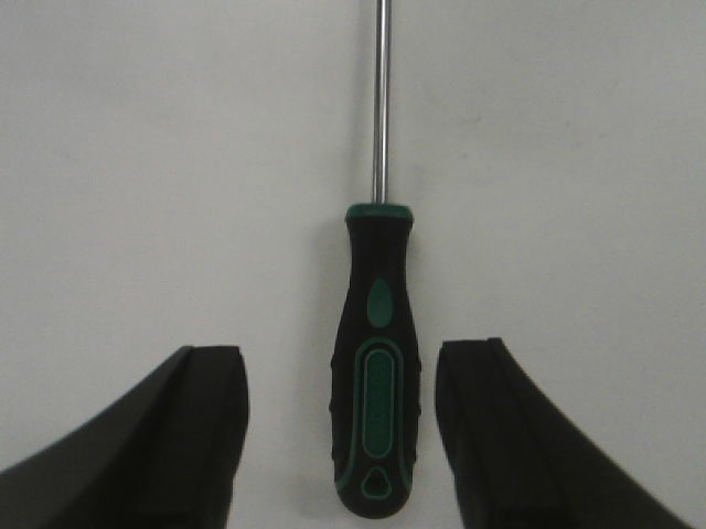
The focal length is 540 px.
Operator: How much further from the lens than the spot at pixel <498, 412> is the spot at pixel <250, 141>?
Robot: About 14.0 cm.
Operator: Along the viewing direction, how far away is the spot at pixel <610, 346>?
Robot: About 22.0 cm.
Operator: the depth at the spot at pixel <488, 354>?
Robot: About 10.2 cm.
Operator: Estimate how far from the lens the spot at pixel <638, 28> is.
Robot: About 22.7 cm.
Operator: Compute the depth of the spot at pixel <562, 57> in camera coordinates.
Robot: About 22.9 cm.
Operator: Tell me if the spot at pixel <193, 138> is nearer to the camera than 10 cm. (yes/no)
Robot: No.
